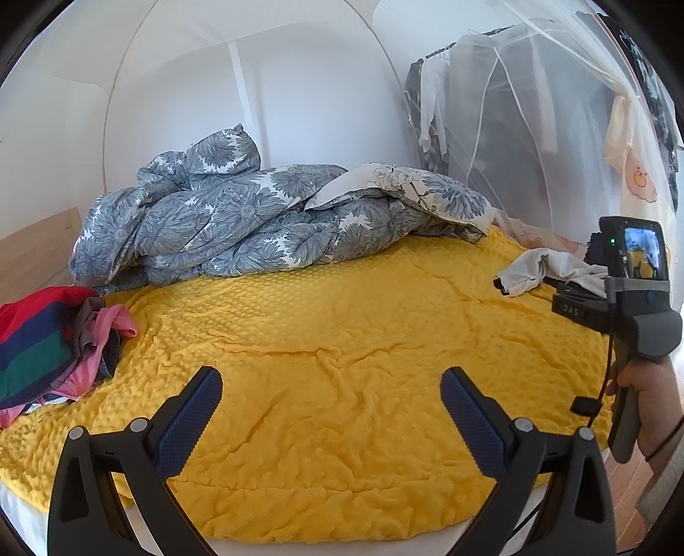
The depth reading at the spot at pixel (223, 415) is 0.259 m.
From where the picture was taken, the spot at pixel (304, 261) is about 0.583 m away.
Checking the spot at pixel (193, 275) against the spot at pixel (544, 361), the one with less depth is the spot at pixel (544, 361).
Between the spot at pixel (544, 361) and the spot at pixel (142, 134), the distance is 1.594 m.
